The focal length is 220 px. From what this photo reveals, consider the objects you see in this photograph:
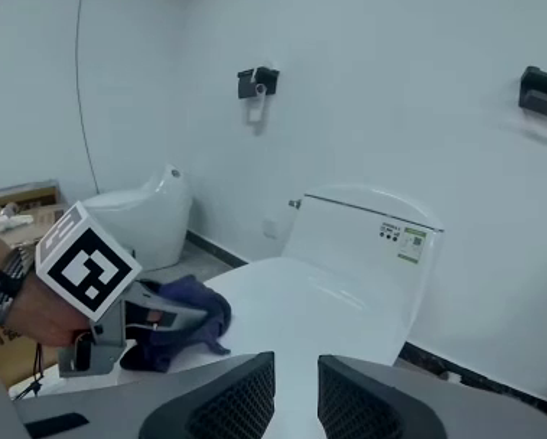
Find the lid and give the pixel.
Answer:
(309, 296)

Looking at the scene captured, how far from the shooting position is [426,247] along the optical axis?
394 millimetres

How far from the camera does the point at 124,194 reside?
115.3 cm

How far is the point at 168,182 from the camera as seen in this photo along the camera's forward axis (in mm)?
1172

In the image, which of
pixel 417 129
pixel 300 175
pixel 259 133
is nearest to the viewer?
pixel 417 129

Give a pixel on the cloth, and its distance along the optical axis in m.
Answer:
(217, 311), 0.279 m

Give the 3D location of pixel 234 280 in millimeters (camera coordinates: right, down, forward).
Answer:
(-80, 122, 424)

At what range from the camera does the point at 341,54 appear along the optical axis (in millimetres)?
748

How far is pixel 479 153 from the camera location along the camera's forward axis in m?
0.50

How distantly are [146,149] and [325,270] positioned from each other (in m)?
1.66

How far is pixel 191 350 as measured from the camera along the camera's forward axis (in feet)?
0.85

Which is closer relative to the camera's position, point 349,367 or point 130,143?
point 349,367

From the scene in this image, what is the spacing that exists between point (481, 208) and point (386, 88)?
0.52 m

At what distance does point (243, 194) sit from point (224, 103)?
1.831 feet

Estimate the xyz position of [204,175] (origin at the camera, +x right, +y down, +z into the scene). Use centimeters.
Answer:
(-46.3, -29.8, 144.5)

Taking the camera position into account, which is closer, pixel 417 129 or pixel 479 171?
pixel 479 171

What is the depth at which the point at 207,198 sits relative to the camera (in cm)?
146.0

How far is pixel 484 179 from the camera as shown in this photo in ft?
1.64

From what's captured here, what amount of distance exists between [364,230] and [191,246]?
4.605 ft
